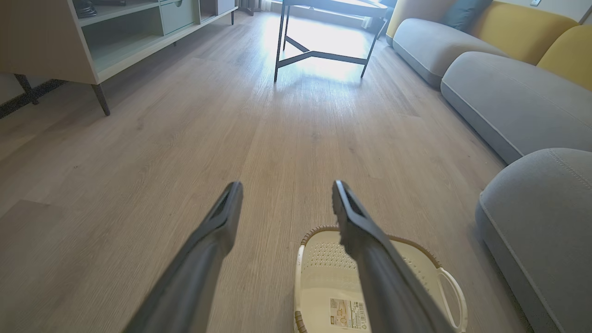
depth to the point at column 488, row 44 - 1.657 m
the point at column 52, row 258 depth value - 0.504 m
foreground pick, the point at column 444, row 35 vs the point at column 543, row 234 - the point at column 543, row 234
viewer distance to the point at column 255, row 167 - 0.820 m
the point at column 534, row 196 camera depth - 0.510 m
